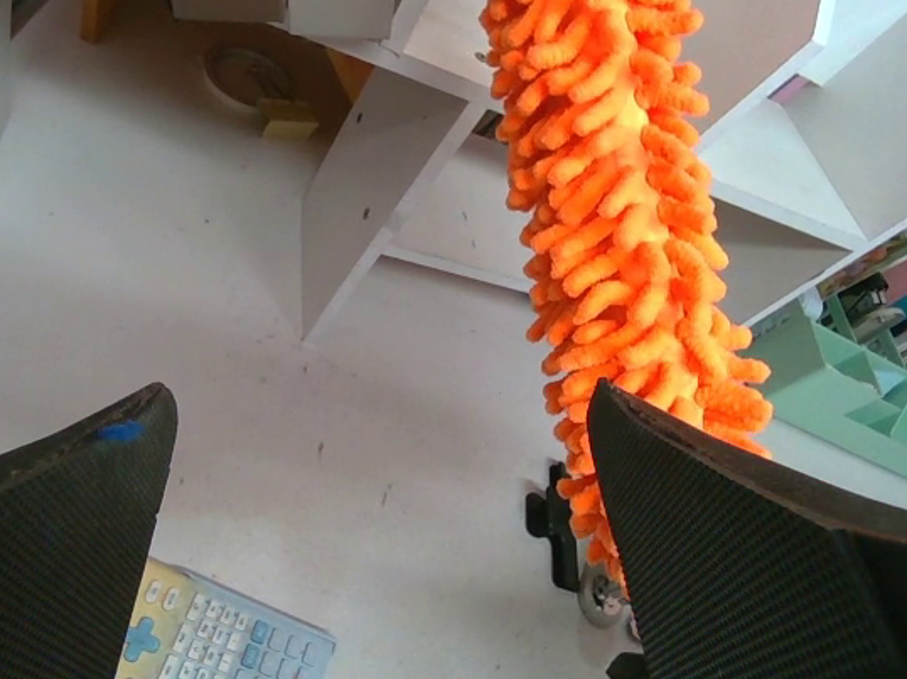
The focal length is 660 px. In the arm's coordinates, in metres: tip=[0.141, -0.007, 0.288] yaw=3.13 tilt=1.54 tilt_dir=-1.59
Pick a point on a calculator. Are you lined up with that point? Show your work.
Calculator: at (209, 656)
Spot straight below the gripper: (158, 639)
Gap right in the image: about 0.027 m
Gap up in the image: about -0.006 m
Image right, in the arm's axes = (cos(yaw), sin(yaw)) = (cos(3.13), sin(3.13)) = (-1.000, 0.012)
Image up, in the arm's axes = (-sin(yaw), cos(yaw)) = (-0.012, -1.000)
Move = gap right * image right + gap up * image up = 0.027 * (-1.000, 0.012) + (-0.006) * (-0.012, -1.000) = (-0.027, 0.006) m
New position = tip + move = (0.141, -0.007) + (-0.027, 0.006) = (0.114, -0.001) m
Length of the move = sqrt((-0.027)^2 + 0.006^2) = 0.028 m
Lined up (within 0.02 m)? 0.028 >= 0.02, so no
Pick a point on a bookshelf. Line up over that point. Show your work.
Bookshelf: at (828, 14)
Spot straight below the gripper: (158, 639)
Gap right in the image: about 0.207 m
Gap up in the image: about 0.234 m
Image right, in the arm's axes = (cos(yaw), sin(yaw)) = (cos(3.13), sin(3.13)) = (-1.000, 0.012)
Image up, in the arm's axes = (-sin(yaw), cos(yaw)) = (-0.012, -1.000)
Move = gap right * image right + gap up * image up = 0.207 * (-1.000, 0.012) + 0.234 * (-0.012, -1.000) = (-0.210, -0.232) m
New position = tip + move = (0.141, -0.007) + (-0.210, -0.232) = (-0.069, -0.239) m
Length of the move = sqrt((-0.210)^2 + (-0.232)^2) = 0.313 m
Lined up before the move (within 0.02 m)? 0.313 >= 0.02, so no
